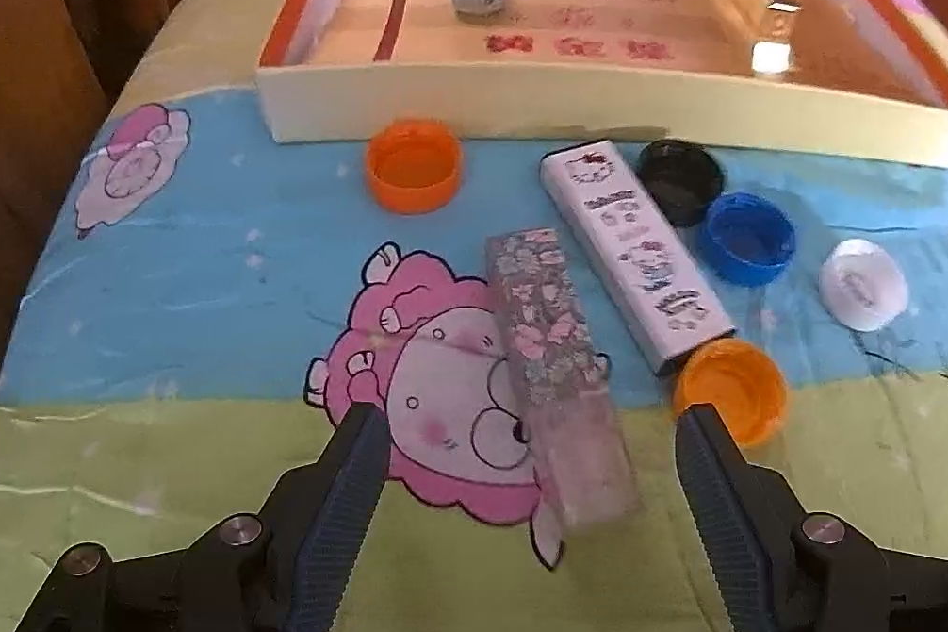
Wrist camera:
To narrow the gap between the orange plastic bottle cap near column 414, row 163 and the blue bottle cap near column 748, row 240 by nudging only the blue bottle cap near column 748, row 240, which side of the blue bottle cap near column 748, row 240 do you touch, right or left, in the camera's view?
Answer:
right
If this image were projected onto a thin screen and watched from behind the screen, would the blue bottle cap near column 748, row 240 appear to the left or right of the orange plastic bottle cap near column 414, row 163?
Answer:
left
